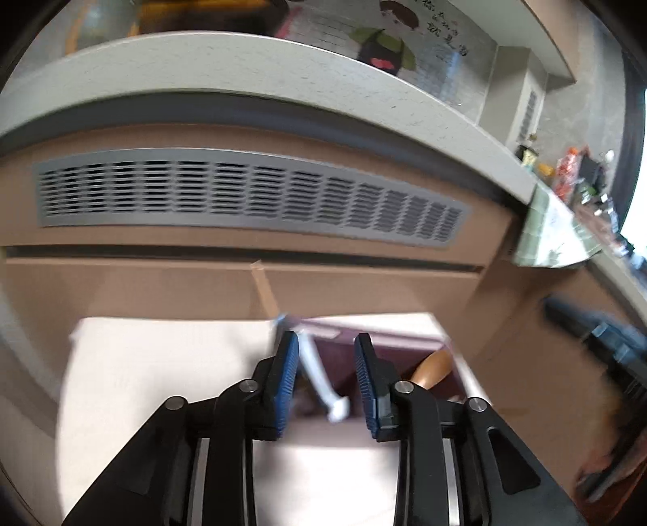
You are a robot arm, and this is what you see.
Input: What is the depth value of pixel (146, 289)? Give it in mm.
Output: 252 mm or so.
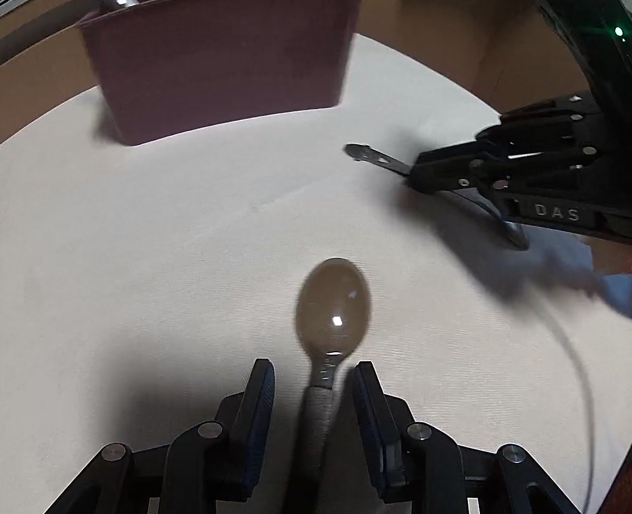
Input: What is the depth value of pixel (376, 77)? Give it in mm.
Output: 292 mm or so.
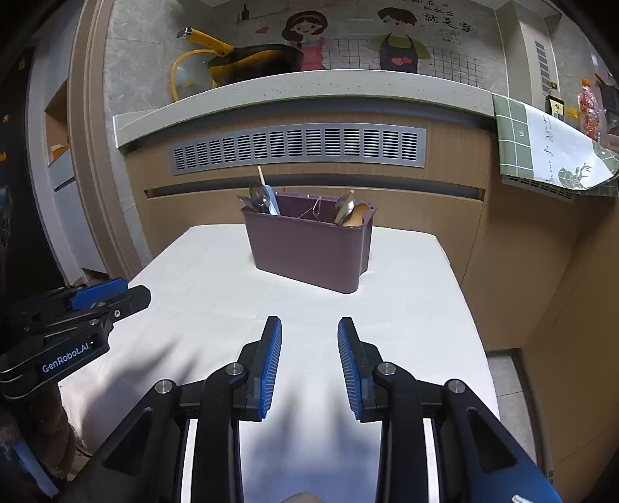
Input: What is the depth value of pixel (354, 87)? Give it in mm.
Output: 336 mm or so.
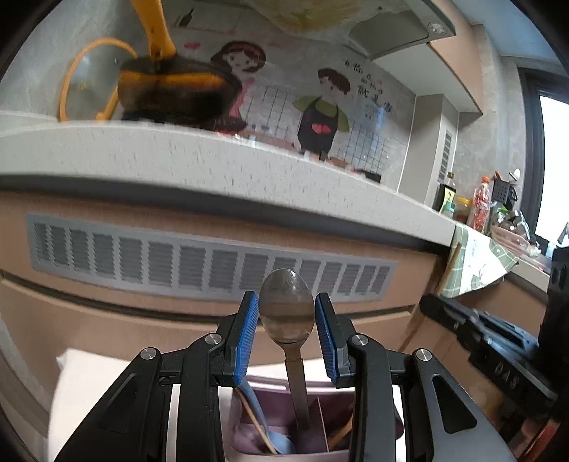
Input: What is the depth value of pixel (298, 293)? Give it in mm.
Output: 127 mm or so.
